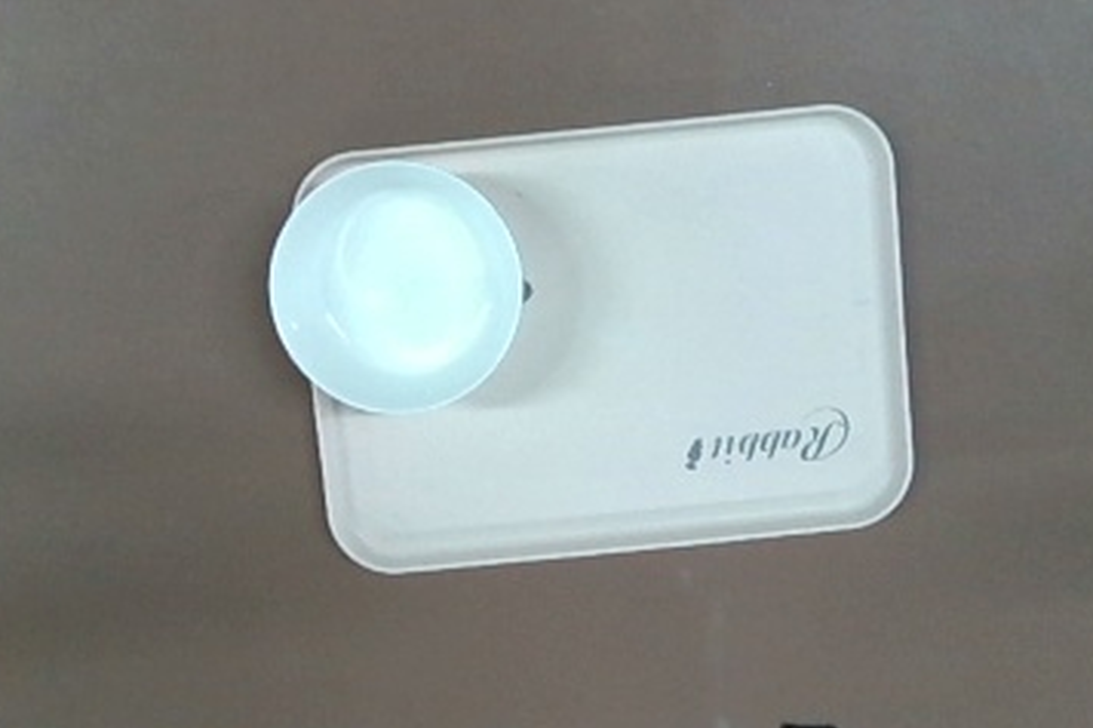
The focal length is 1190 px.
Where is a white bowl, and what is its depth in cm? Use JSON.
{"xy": [397, 274], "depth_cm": 59.8}
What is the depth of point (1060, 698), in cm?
63.9
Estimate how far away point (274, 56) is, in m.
0.603
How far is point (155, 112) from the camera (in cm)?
60.6
